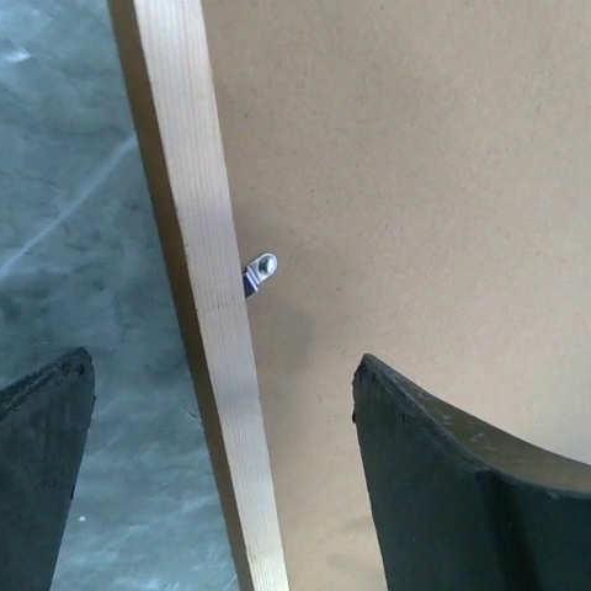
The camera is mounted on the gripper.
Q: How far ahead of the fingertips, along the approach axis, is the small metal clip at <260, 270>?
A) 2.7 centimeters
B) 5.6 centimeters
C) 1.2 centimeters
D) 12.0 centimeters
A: A)
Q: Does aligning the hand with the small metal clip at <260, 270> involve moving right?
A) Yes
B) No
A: A)
